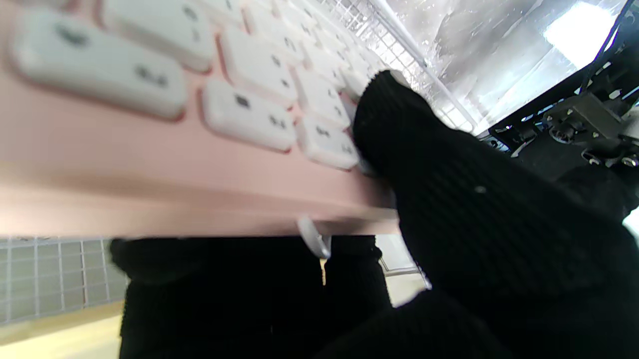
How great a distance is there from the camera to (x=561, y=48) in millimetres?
462

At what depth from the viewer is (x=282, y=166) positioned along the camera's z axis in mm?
68

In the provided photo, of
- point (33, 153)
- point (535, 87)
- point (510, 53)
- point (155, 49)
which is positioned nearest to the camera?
point (33, 153)

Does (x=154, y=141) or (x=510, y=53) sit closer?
(x=154, y=141)

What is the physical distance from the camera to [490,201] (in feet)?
0.19

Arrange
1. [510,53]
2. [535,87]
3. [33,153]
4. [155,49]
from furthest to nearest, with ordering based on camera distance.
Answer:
[535,87] → [510,53] → [155,49] → [33,153]

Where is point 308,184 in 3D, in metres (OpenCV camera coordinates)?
(0.000, 0.001, 0.071)

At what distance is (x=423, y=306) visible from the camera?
0.06 meters

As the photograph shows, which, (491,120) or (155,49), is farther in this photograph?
(491,120)

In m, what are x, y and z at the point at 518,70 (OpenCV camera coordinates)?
(0.362, -0.194, 0.467)

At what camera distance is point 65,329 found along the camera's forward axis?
0.30m

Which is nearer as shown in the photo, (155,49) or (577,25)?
(155,49)

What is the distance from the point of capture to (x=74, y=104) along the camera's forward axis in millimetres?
45

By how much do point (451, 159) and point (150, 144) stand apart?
0.213 feet

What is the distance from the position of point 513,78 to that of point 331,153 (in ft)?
1.87

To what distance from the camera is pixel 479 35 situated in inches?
13.46

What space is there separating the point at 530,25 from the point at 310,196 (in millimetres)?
477

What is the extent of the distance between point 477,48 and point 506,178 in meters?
0.40

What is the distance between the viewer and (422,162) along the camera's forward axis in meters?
0.07

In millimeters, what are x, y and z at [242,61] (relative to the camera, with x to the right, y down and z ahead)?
(-18, -33, 74)

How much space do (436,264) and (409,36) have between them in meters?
0.31

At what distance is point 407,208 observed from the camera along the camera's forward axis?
69mm
